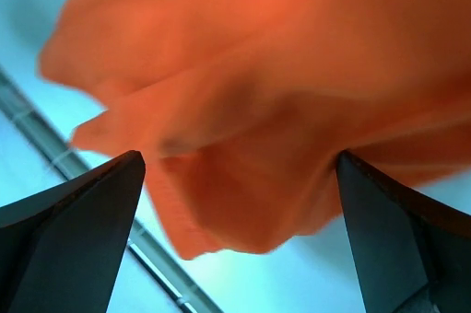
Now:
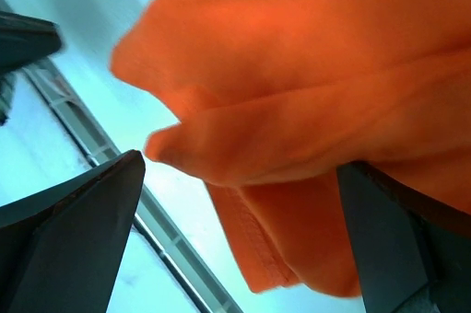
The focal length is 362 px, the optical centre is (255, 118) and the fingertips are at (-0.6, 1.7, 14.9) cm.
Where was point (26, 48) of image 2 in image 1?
out of view
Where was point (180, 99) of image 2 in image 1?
[101, 91]
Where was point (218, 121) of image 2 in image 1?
[130, 106]
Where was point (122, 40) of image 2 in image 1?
[46, 44]
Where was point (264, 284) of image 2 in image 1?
[192, 251]
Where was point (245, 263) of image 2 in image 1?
[172, 234]
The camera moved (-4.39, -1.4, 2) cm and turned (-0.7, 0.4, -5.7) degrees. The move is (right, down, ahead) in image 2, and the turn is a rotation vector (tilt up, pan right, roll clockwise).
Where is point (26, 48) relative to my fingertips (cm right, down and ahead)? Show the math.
Match in image 1: out of view, so can't triangulate
Depth by eye ~ 13.0 cm
Right of the camera = (x - centre x) * depth / focal length = (26 - 255) * 13.0 / 362 = -8.2 cm
Down from the camera = (y - centre y) * depth / focal length = (48 - 118) * 13.0 / 362 = -2.5 cm
Offset = (right, down, depth) - fingertips = (-8.2, -2.5, 13.0) - (-0.6, 1.7, 14.9) = (-7.6, -4.2, -1.9) cm
Is that point where the fingertips would close? no
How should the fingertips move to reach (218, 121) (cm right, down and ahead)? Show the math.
Match in image 1: (130, 106)
Lens distortion: small
Without the rotation = (130, 106) rotated by (0.7, -0.4, 5.7) degrees = (129, 89)
Disparity in x = 129 - 218 = -89 px
Pixels from centre = 129 - 255 = -126 px
Depth = (focal length * move right - pixels from centre * move ahead) / disparity = (362 * (-4.39) - (-126) * 2) / (-89) = (-1589.18 - (-252)) / (-89) = -1337.18 / (-89) = 15.0 cm
Right of the camera = (x - centre x) * depth / focal length = (218 - 255) * 15.0 / 362 = -1.5 cm
Down from the camera = (y - centre y) * depth / focal length = (121 - 118) * 15.0 / 362 = 0.1 cm
Offset = (right, down, depth) - fingertips = (-1.5, 0.1, 15.0) - (-0.6, 1.7, 14.9) = (-0.9, -1.6, 0.1) cm
Is that point where the fingertips would close? maybe
